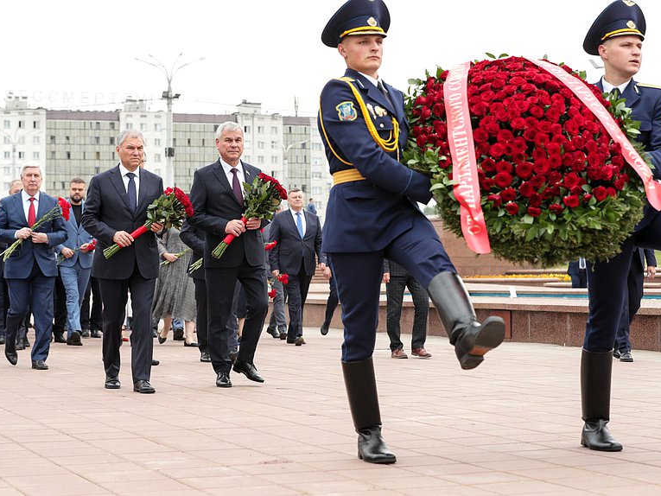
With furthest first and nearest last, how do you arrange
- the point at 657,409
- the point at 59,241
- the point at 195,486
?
the point at 59,241, the point at 657,409, the point at 195,486

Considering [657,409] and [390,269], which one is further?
[390,269]

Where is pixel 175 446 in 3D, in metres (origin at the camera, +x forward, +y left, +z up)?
(6.19, 0.81, -1.04)

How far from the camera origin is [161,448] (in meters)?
6.10

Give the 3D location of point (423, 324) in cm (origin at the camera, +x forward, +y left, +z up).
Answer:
(1282, -101, -83)

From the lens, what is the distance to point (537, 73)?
552 centimetres

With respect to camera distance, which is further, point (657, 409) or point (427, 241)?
point (657, 409)

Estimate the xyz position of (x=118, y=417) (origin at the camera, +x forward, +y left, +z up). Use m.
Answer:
(7.49, 1.34, -1.08)

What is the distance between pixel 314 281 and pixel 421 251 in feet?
113

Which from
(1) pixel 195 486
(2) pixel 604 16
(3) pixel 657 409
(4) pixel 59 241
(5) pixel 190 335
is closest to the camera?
(1) pixel 195 486

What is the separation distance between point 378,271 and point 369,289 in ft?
0.33

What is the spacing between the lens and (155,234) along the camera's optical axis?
9.51 metres

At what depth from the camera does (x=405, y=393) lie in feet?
29.3

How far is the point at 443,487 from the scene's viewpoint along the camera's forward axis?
4949 millimetres

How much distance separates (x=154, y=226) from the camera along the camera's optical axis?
9271 mm

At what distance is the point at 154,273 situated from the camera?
30.6ft

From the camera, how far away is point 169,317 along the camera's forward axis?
1524cm

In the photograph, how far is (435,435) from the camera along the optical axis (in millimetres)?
6590

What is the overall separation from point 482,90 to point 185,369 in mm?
6635

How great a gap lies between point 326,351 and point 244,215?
16.2ft

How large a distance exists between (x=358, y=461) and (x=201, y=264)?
614cm

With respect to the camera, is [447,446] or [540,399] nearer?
[447,446]

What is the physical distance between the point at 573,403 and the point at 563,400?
0.77 feet
